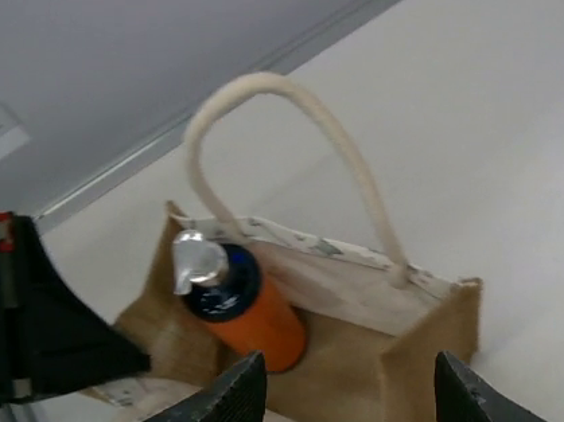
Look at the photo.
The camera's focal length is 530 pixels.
how much left or right till im lined up with the bag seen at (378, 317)
(Unit: centimetres)
To line the gripper up with the bag, it needs to move 1.8 cm to the right.
How far away does the bag sit from the point where this was shot, in centimetres?
In this image, the depth of the bag is roughly 42.6 cm.
